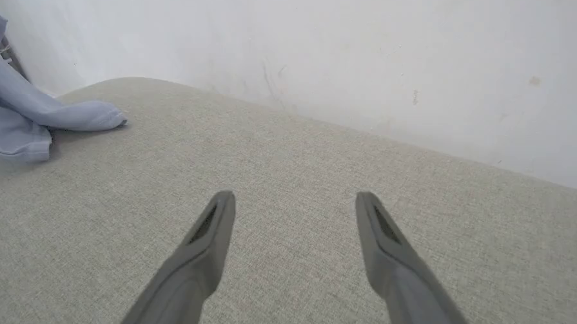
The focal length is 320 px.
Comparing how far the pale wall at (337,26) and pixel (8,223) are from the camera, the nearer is pixel (8,223).
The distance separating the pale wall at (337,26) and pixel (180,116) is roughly twenty-four centimetres.
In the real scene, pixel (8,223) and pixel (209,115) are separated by twenty-two centimetres, point to point.
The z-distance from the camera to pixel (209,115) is forty centimetres.
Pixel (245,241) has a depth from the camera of twenty-one centimetres.
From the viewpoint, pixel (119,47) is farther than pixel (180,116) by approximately forty-two centimetres.
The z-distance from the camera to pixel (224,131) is thirty-five centimetres.
